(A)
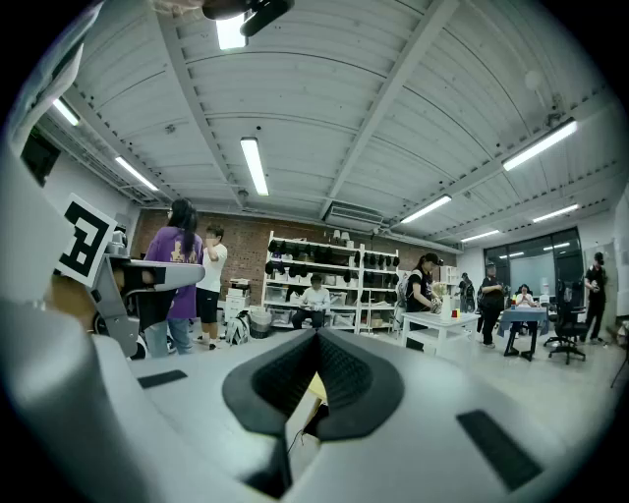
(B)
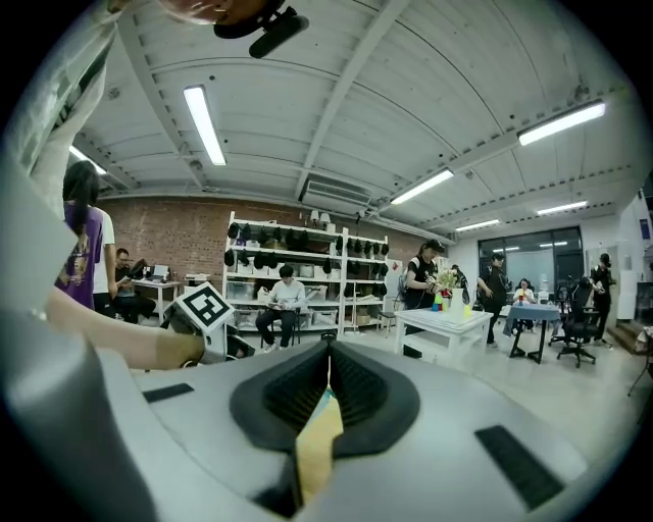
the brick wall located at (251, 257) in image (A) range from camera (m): 3.41
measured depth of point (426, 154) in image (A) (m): 1.60
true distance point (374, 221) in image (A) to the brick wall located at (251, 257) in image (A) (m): 3.10
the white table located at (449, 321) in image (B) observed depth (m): 0.92
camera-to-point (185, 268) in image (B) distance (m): 2.37
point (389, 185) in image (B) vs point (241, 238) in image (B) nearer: point (241, 238) in image (B)
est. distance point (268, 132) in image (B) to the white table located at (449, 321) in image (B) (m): 2.86
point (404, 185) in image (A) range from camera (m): 2.37
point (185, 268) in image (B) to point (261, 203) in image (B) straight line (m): 2.03
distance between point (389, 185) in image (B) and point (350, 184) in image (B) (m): 0.80
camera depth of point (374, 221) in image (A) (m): 3.37
